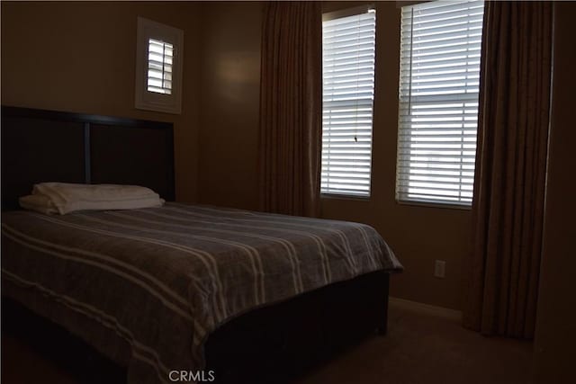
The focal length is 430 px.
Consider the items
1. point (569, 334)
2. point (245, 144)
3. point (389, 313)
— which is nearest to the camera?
point (569, 334)

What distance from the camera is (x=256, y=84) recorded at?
3.94 metres

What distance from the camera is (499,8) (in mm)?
2604

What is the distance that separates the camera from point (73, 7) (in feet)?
10.7

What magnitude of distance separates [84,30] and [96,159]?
1008 mm

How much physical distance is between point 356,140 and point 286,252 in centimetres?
168

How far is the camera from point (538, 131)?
8.20 ft

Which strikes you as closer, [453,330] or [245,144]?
[453,330]

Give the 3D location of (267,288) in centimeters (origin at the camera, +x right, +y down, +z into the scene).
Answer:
(-8, 40, 177)

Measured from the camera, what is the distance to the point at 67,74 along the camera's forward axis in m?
3.27

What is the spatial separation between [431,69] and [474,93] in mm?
349

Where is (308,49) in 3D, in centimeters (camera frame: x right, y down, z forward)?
(16, -113, 342)

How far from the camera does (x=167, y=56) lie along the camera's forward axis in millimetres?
3922

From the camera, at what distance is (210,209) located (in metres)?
3.06

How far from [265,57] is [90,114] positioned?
1490mm

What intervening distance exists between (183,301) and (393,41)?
2498 mm

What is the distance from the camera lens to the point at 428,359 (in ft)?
7.63

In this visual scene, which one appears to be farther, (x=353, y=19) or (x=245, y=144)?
(x=245, y=144)

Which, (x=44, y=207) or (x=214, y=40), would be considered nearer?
(x=44, y=207)

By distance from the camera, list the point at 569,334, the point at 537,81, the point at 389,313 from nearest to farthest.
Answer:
the point at 569,334 < the point at 537,81 < the point at 389,313

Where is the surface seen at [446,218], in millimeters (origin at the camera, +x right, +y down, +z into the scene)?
(1094, 180, 2973)

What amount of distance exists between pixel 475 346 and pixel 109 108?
10.5 feet

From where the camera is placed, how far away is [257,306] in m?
1.72
